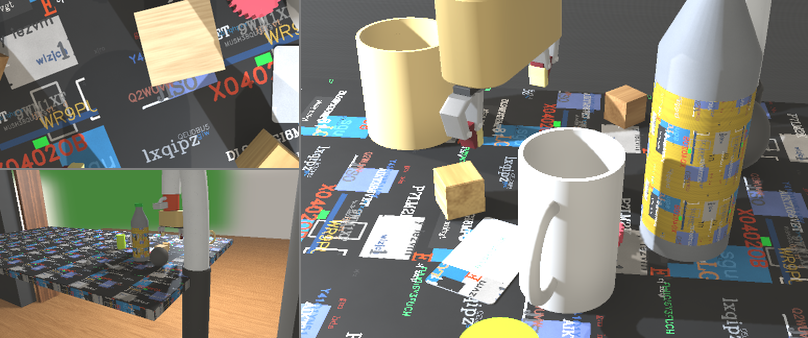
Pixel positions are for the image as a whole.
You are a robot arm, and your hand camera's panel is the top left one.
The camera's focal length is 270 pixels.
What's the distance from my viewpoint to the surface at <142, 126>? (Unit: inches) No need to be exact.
8 inches
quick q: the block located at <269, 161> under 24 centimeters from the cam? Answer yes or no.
yes
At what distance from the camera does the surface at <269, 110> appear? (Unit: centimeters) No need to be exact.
18 centimeters
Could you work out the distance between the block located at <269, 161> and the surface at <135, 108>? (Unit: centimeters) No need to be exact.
9 centimeters
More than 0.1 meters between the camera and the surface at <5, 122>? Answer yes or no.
yes
